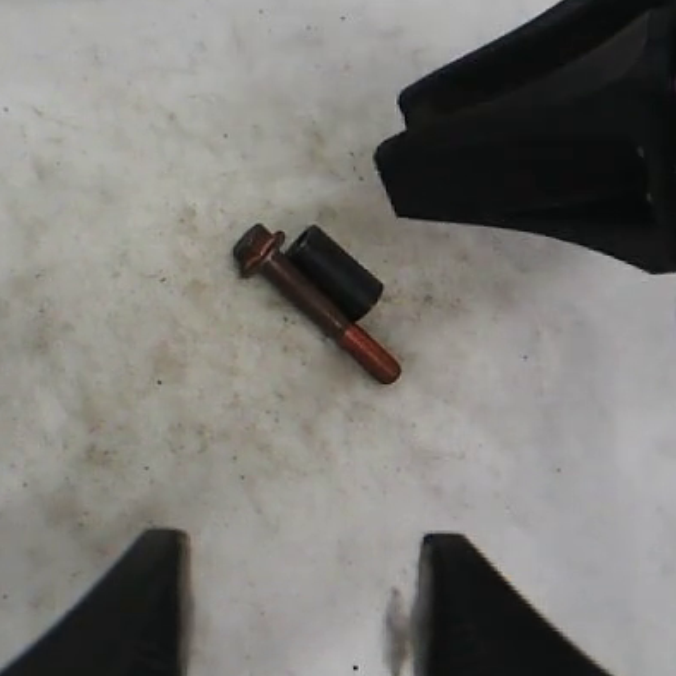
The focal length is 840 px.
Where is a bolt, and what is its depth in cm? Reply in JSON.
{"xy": [316, 302], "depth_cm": 28.6}
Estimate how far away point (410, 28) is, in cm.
35.9
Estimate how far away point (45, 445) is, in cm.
23.9
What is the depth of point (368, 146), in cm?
33.0
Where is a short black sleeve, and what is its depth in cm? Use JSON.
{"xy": [331, 270], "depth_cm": 28.7}
